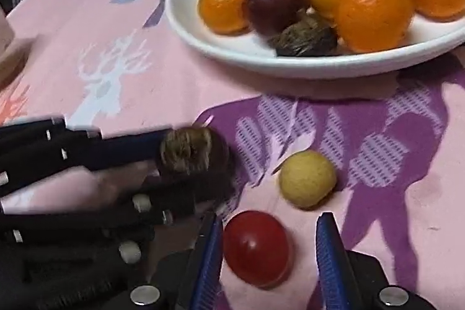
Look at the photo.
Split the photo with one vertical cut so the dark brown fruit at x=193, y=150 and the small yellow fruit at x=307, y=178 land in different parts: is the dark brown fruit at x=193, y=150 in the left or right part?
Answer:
left
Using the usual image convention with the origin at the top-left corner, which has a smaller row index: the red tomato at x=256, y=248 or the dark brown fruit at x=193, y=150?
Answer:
the dark brown fruit
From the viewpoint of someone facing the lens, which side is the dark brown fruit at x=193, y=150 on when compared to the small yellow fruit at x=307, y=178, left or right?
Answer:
right
